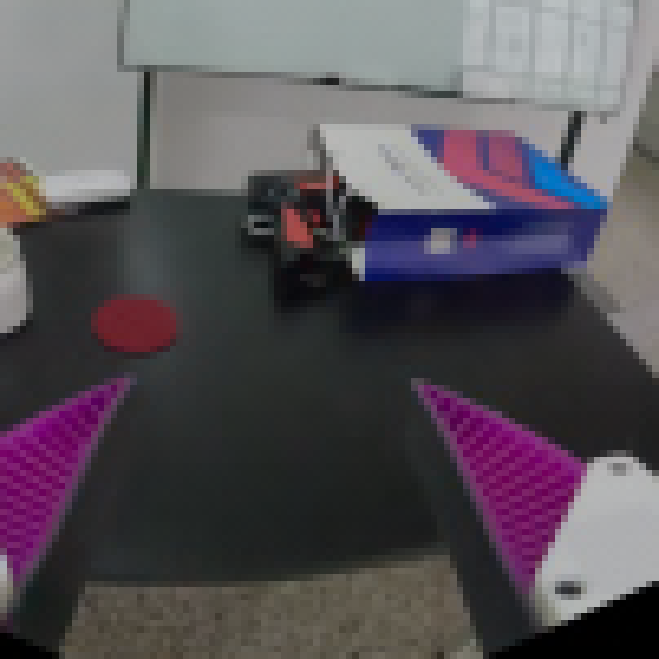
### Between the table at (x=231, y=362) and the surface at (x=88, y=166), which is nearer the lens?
Of the table at (x=231, y=362) and the surface at (x=88, y=166), the one nearer the lens is the table at (x=231, y=362).

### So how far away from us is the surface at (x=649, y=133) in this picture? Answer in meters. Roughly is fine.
From the viewpoint of this photo, the surface at (x=649, y=133) is 4.15 m away.

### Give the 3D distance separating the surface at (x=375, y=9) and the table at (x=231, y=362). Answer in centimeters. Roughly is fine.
The distance from the surface at (x=375, y=9) to the table at (x=231, y=362) is 78 cm.

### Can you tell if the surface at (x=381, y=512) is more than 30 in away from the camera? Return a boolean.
False

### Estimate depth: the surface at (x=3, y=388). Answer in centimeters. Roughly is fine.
The z-distance from the camera to the surface at (x=3, y=388) is 46 cm.

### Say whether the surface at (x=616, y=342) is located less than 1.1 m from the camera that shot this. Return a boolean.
True

